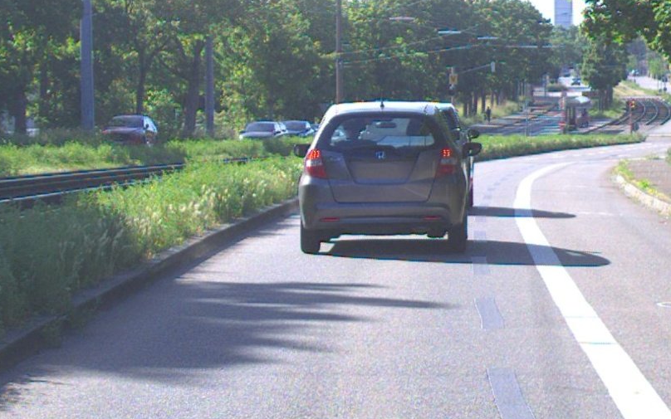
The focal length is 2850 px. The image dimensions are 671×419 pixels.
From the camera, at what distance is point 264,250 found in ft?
92.3

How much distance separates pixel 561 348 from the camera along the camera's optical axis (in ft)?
56.5

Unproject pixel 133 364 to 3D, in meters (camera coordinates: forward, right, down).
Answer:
(16.24, -1.15, 0.87)

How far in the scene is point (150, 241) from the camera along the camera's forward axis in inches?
932

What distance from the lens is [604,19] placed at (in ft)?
234

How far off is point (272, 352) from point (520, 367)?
1.62 meters

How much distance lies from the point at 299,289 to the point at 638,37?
163ft

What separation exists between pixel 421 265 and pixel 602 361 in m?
9.54

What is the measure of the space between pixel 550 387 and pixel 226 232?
46.2 feet

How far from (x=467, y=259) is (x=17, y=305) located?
33.4 feet

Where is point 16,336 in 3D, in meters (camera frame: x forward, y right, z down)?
(16.30, -1.81, 0.72)

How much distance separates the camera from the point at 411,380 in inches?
597

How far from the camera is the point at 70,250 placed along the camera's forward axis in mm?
18399

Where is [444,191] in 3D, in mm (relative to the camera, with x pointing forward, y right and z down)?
(27432, 1049, -177)

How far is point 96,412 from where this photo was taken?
45.0 feet

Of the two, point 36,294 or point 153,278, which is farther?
point 153,278

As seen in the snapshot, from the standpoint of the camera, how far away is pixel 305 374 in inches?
612

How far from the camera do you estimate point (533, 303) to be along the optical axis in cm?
2088

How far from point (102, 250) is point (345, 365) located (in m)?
5.07
